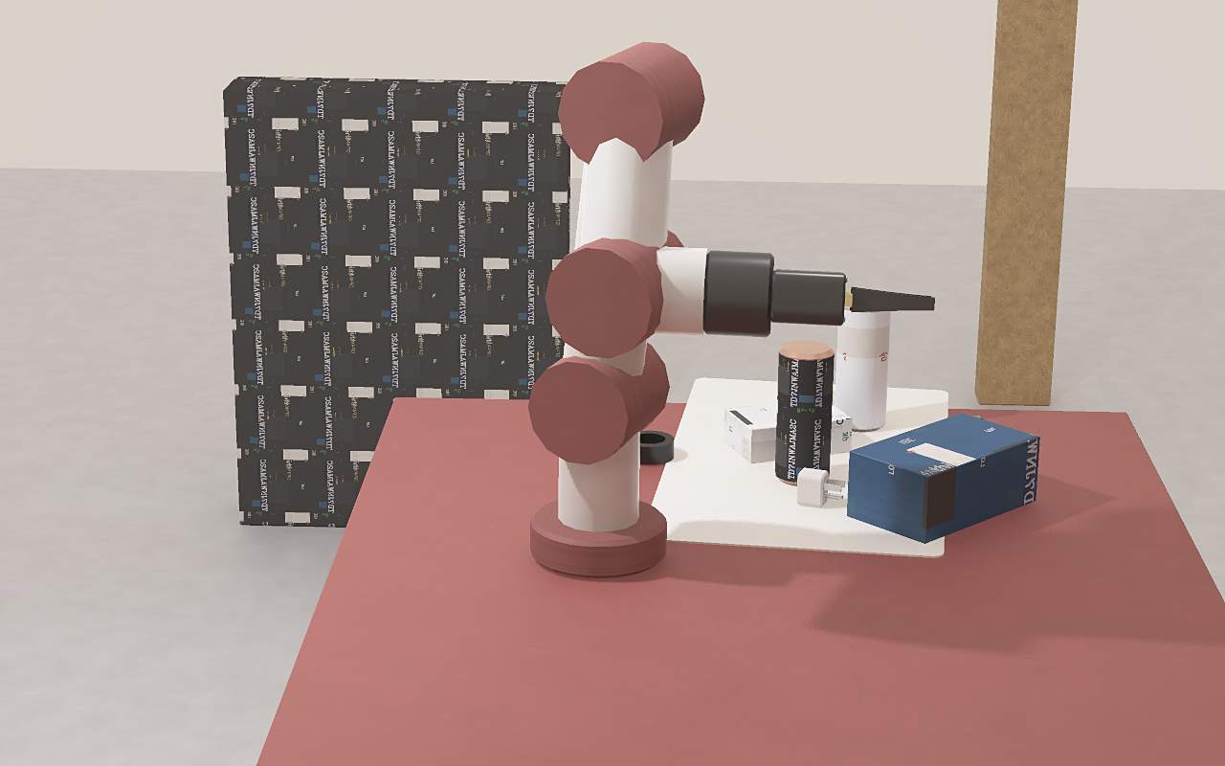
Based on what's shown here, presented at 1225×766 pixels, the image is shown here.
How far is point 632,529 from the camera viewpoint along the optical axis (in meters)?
2.157

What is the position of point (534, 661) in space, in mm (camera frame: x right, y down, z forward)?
(-63, 225, 1980)

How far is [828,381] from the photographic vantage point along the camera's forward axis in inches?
92.10

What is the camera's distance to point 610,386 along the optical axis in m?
2.087

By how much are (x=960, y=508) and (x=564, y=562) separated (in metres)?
0.380

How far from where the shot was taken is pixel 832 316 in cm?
198.2

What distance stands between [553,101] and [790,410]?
72.28 inches

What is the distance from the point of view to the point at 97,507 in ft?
14.508

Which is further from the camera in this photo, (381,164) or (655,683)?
(381,164)

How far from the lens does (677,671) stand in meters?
1.964

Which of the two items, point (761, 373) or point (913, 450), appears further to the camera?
point (761, 373)

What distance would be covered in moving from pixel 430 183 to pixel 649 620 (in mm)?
2176

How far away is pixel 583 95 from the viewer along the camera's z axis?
2.020 meters

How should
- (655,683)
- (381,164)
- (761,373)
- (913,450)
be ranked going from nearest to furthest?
1. (655,683)
2. (913,450)
3. (381,164)
4. (761,373)

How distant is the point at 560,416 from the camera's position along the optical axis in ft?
6.935

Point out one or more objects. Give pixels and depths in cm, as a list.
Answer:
- charger (816, 487): 230.4 cm
- box (943, 477): 222.2 cm

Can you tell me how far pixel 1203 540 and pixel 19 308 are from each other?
9.086 feet

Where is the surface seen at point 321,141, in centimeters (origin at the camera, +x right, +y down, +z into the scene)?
(-49.0, -40.7, 412.5)
